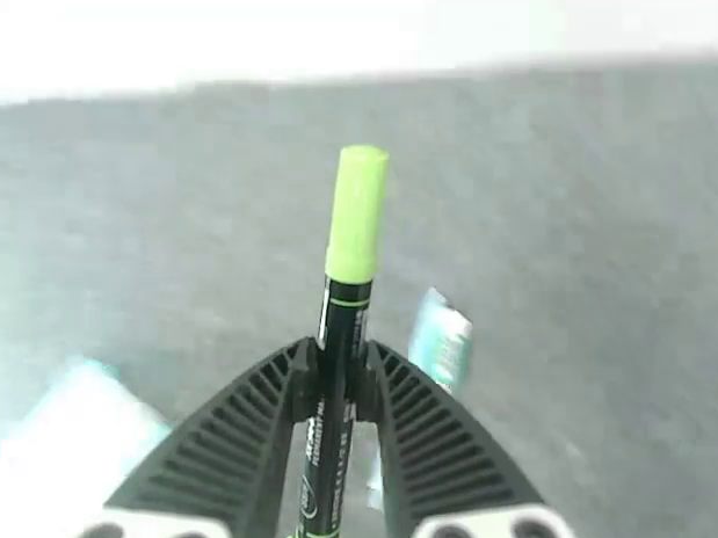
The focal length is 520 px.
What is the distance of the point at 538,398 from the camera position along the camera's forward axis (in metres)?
0.332

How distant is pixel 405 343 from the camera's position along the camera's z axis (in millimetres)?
357

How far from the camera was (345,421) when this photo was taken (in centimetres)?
13.4

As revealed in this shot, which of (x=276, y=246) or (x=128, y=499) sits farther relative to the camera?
(x=276, y=246)

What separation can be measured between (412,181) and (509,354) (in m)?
0.151

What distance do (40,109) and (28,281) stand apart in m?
0.172

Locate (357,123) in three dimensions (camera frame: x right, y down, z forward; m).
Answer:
(-0.001, -0.120, 0.434)

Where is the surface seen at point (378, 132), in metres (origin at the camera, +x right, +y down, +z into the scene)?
(0.016, -0.111, 0.428)

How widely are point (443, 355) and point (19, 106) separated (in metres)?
0.449

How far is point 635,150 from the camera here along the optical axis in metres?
0.388

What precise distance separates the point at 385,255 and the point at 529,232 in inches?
4.14

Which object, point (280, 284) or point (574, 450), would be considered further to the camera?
point (280, 284)

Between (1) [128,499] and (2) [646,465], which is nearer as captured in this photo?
(1) [128,499]

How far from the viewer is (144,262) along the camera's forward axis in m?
0.414

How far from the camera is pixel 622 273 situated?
355 millimetres

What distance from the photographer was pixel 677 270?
350mm

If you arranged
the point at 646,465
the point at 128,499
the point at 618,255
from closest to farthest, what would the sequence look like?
the point at 128,499 < the point at 646,465 < the point at 618,255

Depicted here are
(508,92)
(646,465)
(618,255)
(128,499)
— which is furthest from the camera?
(508,92)

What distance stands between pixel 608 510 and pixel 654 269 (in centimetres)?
16.0

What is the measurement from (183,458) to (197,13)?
393mm

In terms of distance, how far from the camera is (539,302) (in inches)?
13.98

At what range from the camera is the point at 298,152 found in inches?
17.04

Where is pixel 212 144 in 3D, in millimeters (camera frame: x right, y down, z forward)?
(-124, -106, 451)
